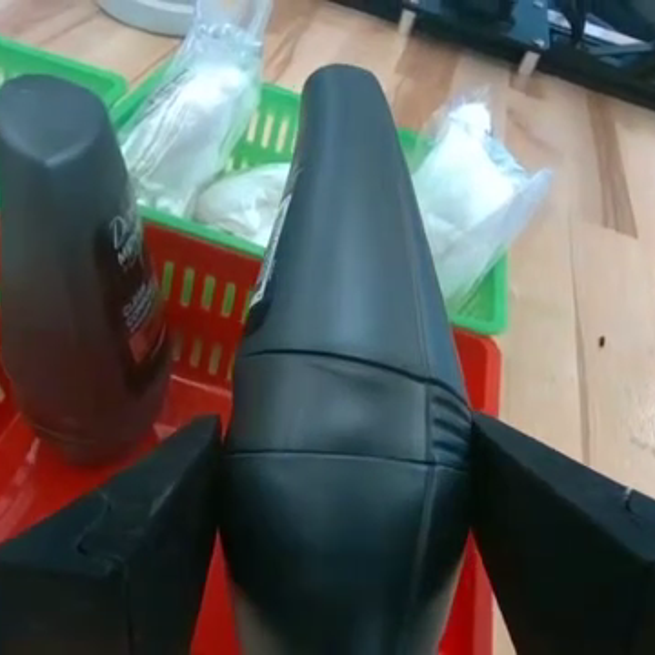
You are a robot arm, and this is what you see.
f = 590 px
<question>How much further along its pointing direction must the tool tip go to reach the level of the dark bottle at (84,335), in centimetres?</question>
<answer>2.8 cm</answer>
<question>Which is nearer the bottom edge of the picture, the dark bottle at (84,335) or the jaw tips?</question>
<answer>the jaw tips</answer>
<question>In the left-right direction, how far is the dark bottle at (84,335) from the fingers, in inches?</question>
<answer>left: 2.3 in</answer>
